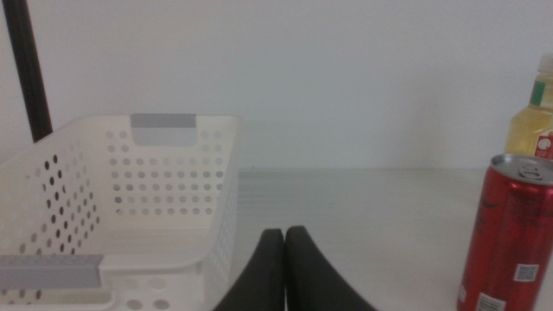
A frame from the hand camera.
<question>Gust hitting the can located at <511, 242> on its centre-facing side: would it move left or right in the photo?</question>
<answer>right</answer>
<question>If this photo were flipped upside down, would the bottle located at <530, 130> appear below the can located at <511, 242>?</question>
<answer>yes</answer>
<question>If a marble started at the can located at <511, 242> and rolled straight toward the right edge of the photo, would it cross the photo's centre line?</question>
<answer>no</answer>
